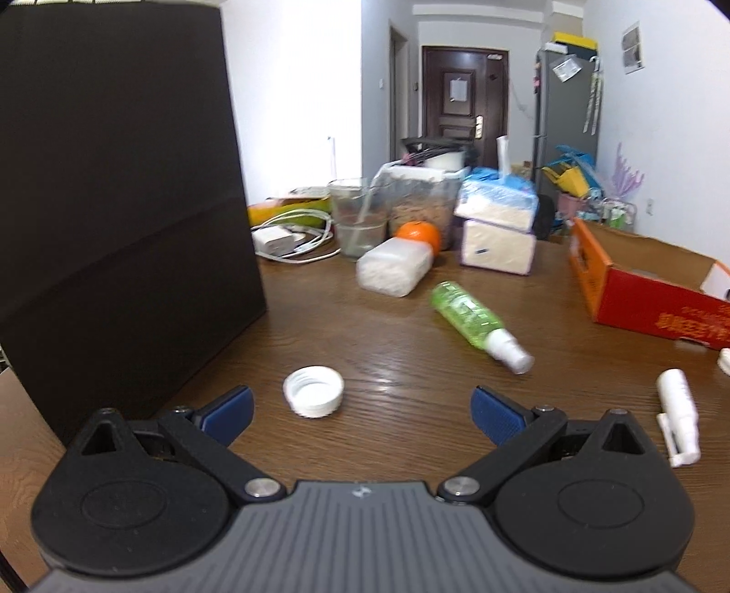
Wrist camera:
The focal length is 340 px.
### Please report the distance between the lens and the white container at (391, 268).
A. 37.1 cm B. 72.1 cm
A.

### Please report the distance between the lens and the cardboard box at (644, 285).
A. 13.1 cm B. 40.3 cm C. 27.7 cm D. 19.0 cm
C.

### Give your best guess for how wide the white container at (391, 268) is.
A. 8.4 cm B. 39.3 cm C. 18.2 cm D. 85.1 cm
A.

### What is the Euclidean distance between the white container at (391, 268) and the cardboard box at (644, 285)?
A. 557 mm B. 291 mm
B.

